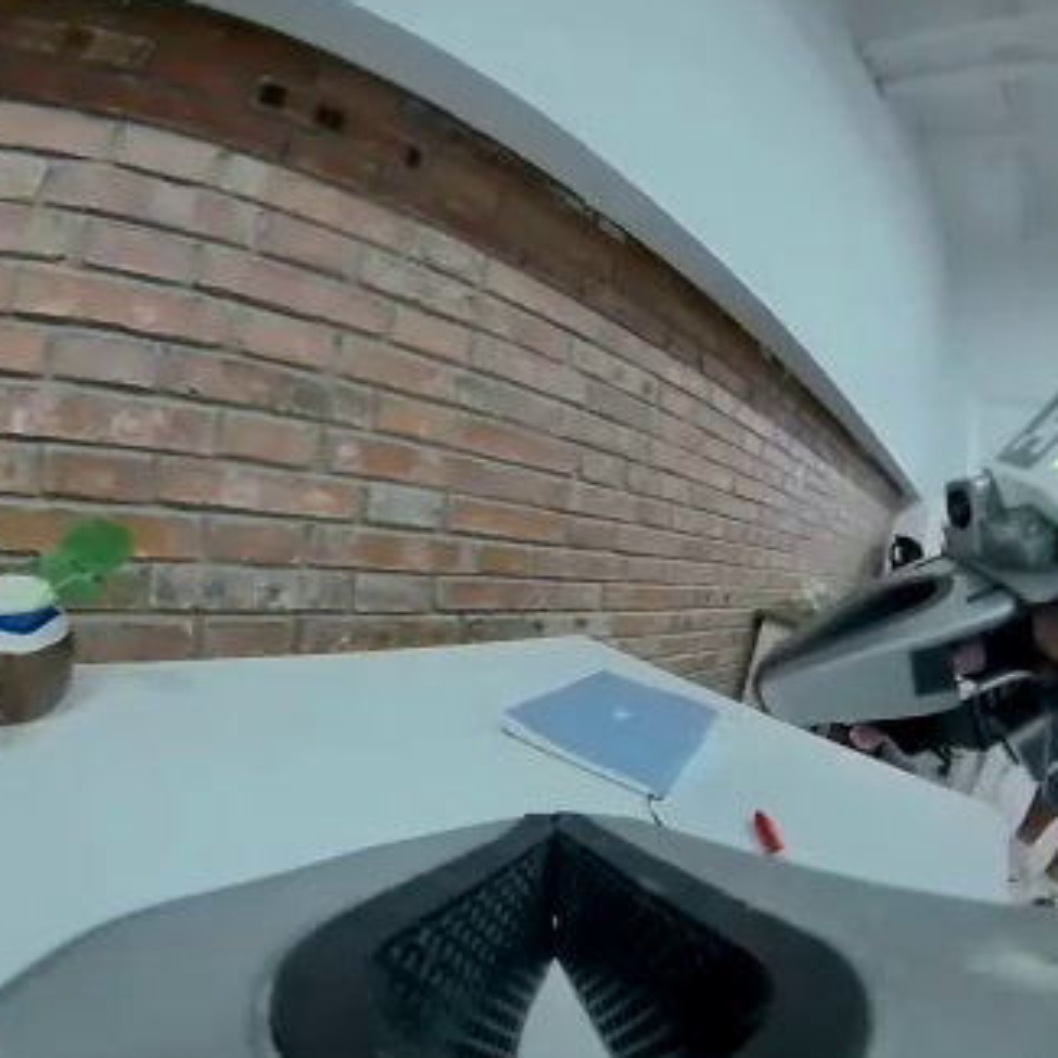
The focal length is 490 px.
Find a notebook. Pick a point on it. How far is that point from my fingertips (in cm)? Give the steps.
Where the fingertips would meet: pixel (598, 798), depth ≈ 11.0 cm
Notebook: pixel (610, 727), depth ≈ 44.6 cm
Forward = object depth − fingertip depth = 44.6 − 11.0 = 33.6 cm
Right of the fingertips ≈ 3.5 cm
Down from the fingertips ≈ 9.2 cm
Total distance = √(forward² + right² + down²) = √(33.6² + 3.5² + 9.2²) = 35.0 cm
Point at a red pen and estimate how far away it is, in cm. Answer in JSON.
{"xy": [769, 835], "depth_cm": 31.2}
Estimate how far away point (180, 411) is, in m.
0.438
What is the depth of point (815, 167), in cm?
97.2
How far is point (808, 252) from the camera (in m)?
1.009
